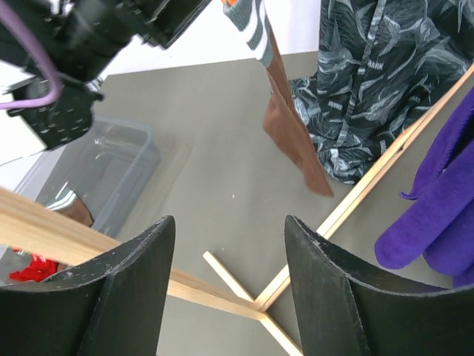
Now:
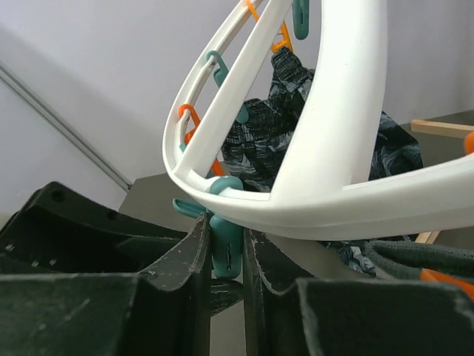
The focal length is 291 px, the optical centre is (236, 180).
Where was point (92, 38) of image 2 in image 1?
out of view
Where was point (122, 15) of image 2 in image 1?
out of view
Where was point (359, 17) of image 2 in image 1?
out of view
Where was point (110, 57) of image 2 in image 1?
out of view
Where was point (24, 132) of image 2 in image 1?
out of view
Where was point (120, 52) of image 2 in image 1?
out of view
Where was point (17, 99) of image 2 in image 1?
out of view
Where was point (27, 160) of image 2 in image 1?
out of view
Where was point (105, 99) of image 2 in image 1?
out of view
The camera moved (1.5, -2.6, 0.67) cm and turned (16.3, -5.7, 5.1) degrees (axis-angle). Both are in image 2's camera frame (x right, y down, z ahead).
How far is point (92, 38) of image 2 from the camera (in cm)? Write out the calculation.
Match in image 1: out of view, so can't triangulate
Depth by eye ≈ 66.1 cm
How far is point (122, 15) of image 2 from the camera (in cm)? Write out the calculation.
Match in image 1: out of view, so can't triangulate
Depth by eye ≈ 60.4 cm
